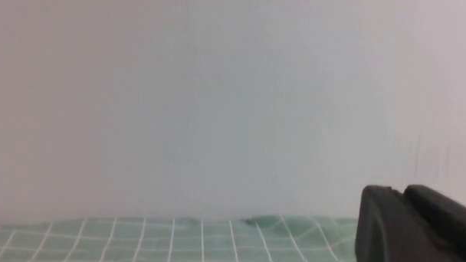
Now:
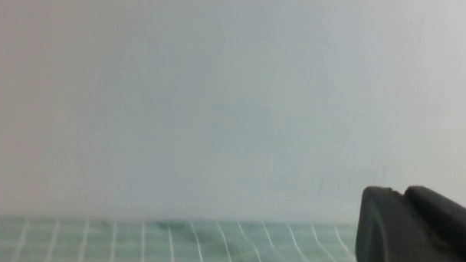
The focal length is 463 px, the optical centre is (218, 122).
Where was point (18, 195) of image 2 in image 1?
[108, 190]
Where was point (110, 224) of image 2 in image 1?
[197, 223]
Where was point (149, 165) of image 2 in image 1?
[234, 153]
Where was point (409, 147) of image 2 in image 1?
out of view
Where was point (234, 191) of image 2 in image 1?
[324, 183]
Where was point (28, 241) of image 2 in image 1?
[118, 234]
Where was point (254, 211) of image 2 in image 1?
[347, 207]
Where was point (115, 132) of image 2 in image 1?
[199, 118]
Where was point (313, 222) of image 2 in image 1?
hidden
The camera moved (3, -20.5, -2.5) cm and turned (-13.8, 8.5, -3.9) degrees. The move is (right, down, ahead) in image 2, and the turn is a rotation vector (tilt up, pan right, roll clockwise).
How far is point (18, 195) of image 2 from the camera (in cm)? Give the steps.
Same point in image 1: (108, 190)
Lens distortion: small
Without the rotation = (108, 190) rotated by (13.8, -8.5, 3.9) degrees = (32, 68)
Disparity in y = 68 - 195 = -127 px
Pixels from centre = 68 - 122 = -54 px
Depth = (focal length · move down - pixels from centre · move ahead) / disparity = (463 · (-20.5) - (-54) · (-2.5)) / (-127) = (-9491.5 - 135) / (-127) = -9626.5 / (-127) = 75.8 cm
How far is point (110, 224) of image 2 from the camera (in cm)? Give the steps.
Same point in image 1: (197, 223)
Lens distortion: small
Without the rotation = (197, 223) rotated by (13.8, -8.5, 3.9) degrees = (125, 107)
Disparity in y = 107 - 224 = -117 px
Pixels from centre = 107 - 122 = -15 px
Depth = (focal length · move down - pixels from centre · move ahead) / disparity = (463 · (-20.5) - (-15) · (-2.5)) / (-117) = (-9491.5 - 37.5) / (-117) = -9529 / (-117) = 81.4 cm
